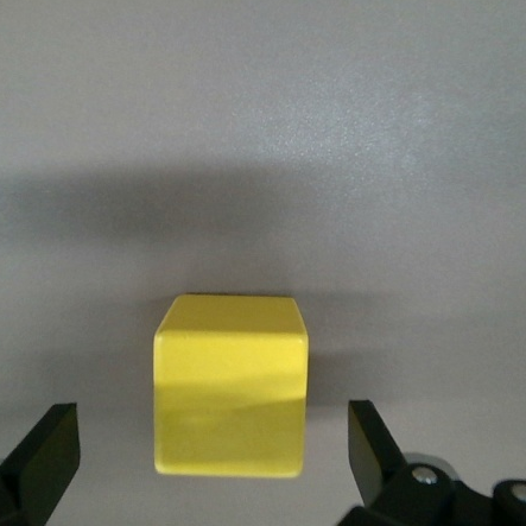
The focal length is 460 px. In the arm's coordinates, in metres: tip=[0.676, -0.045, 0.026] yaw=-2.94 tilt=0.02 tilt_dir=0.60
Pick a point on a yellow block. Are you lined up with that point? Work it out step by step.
Yellow block: at (229, 353)
Going straight down, the gripper lands at: (213, 410)
Gap right in the image ≈ 0.006 m
Gap up in the image ≈ 0.026 m
Image right, in the arm's axes = (cos(yaw), sin(yaw)) = (cos(-2.94), sin(-2.94)) = (-0.980, -0.200)
Image up, in the arm's axes = (-sin(yaw), cos(yaw)) = (0.200, -0.980)
Move = gap right × image right + gap up × image up = 0.006 × (-0.980, -0.200) + 0.026 × (0.200, -0.980) = (-0.001, -0.027) m
Target = tip + move = (0.676, -0.045) + (-0.001, -0.027) = (0.675, -0.072) m
Distance to move = √((-0.001)² + (-0.027)²) = 0.027 m
Lined up (within 0.02 m)? 0.027 ≥ 0.02, so no
